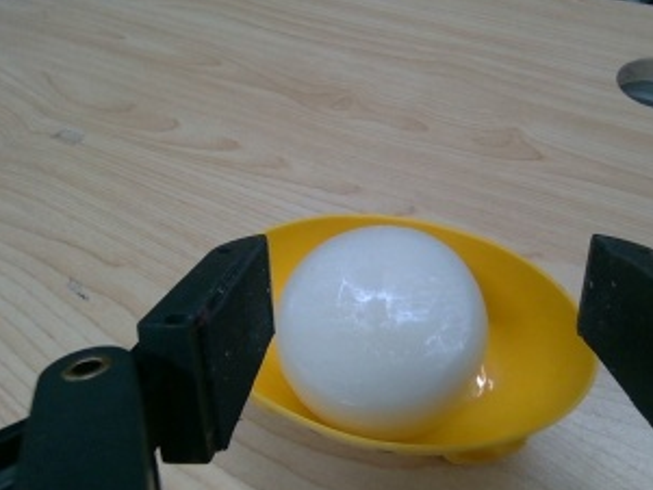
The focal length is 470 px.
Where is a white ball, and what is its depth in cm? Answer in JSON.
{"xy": [380, 308], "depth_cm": 13.7}
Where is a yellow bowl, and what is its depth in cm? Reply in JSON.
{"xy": [532, 382], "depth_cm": 14.8}
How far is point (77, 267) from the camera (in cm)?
23.8
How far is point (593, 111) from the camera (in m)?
0.272
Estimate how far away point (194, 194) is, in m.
0.260
